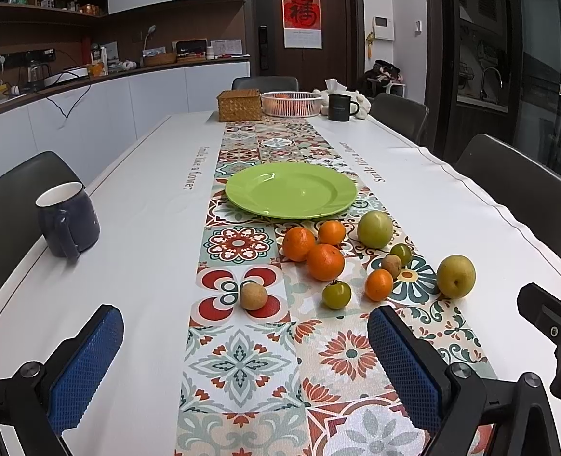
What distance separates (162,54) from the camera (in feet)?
5.879

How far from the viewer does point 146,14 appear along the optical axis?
1.687 m

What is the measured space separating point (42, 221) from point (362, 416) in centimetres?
43.0

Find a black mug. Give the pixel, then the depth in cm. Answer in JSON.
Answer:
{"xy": [340, 107], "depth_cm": 100.8}

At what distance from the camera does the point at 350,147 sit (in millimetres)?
752

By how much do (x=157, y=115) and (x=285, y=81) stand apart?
3.379 ft

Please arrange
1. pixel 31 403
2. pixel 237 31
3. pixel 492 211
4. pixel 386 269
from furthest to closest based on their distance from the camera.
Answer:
pixel 237 31
pixel 492 211
pixel 386 269
pixel 31 403

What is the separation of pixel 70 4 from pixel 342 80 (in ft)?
7.690

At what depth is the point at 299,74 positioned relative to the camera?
233.3 centimetres

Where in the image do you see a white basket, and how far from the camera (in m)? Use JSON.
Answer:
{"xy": [290, 103], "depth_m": 1.029}

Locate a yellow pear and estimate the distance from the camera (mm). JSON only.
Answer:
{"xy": [455, 275], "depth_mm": 279}

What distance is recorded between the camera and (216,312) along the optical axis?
283mm

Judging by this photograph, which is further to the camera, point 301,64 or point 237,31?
point 301,64

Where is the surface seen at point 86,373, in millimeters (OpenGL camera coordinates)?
(-58, -46, -68)

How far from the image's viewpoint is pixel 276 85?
1.450m

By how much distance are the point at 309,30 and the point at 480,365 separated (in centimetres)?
263.2

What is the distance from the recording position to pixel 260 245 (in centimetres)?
38.1

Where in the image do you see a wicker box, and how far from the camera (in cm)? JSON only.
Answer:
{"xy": [239, 104], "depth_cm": 98.8}

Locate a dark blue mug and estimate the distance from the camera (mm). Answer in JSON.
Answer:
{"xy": [68, 225], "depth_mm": 313}

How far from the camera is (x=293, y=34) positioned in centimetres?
213.5

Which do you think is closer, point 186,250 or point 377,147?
point 186,250

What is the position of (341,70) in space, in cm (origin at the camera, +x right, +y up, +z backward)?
(57.8, 139.3, -234.3)

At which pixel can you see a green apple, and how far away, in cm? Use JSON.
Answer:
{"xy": [375, 229], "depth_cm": 36.0}
